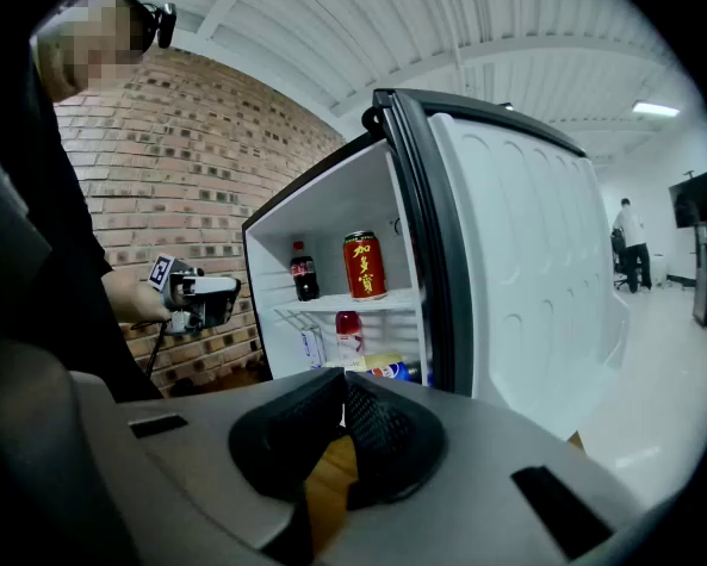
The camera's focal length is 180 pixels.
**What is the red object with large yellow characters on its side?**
It is a drink can.

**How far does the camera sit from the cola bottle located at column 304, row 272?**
45.3cm

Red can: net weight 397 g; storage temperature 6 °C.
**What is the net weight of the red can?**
The red can's net weight is 397 g.

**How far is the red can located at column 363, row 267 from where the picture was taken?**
30.3cm

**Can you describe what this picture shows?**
A gripper's view of an open small fridge holding several drinks, with a person in dark clothes holding a device beside a brick wall on the left and another person in the background on the right.

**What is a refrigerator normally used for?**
It is used to keep food and drinks cold.

